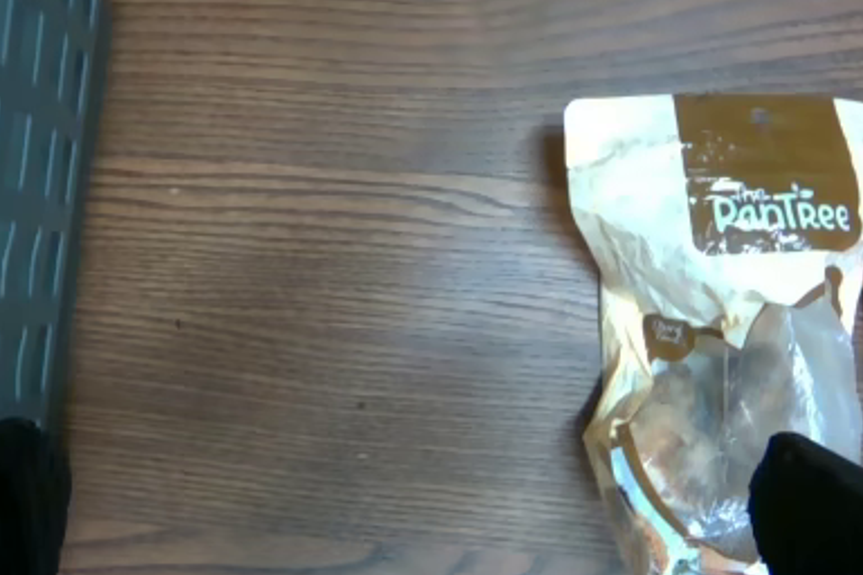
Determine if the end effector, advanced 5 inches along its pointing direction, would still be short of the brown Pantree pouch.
yes
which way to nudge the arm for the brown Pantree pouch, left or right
right
